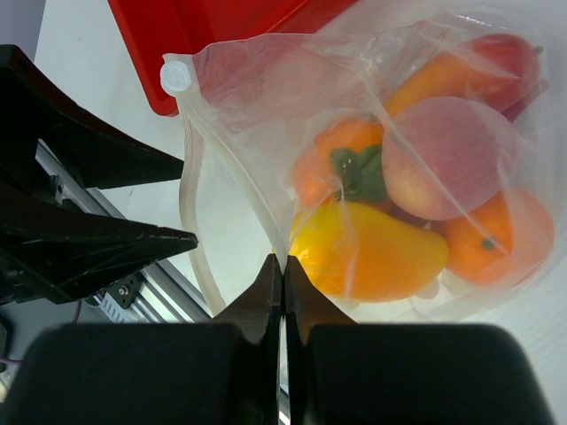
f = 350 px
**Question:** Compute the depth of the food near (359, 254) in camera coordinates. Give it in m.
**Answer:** 0.211 metres

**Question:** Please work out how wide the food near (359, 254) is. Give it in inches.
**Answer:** 2.2 inches

